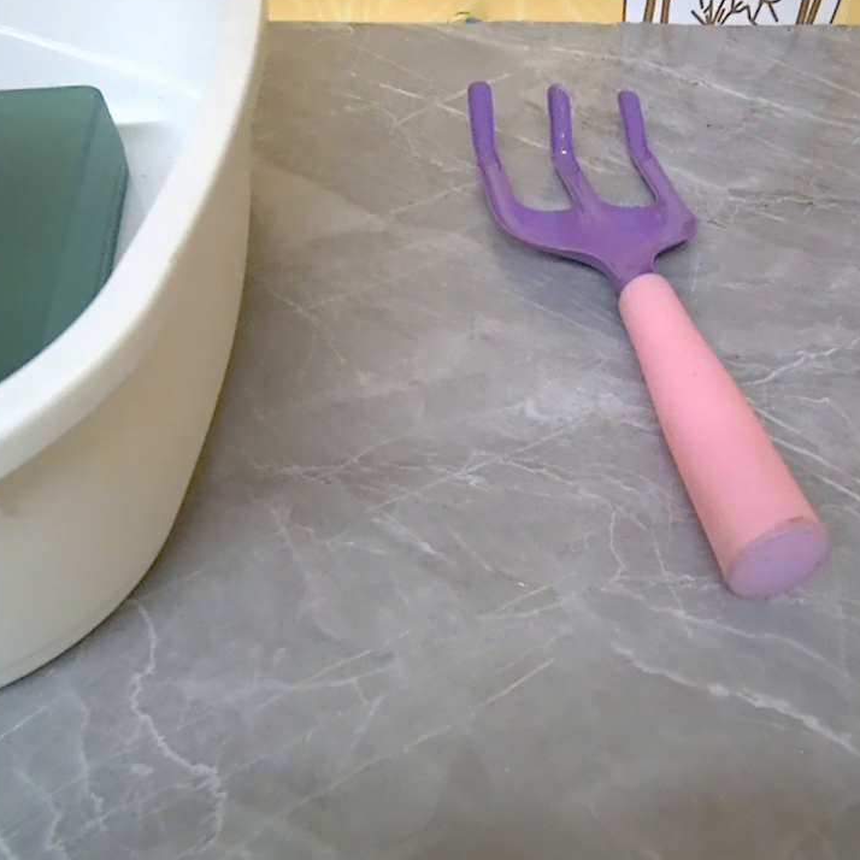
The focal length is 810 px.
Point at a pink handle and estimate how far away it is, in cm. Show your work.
Position in the image: (760, 526)
Opposite edges: (671, 451), (755, 415)
Apparent span = √((755 - 671)² + (451 - 415)²) = 91 px
Physical span ≈ 2.3 cm
Depth = focal length · physical span / apparent span = 810 · 2.3 / 91 = 20.5 cm
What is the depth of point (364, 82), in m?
0.357
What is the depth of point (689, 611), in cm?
20.3
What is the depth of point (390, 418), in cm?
23.4
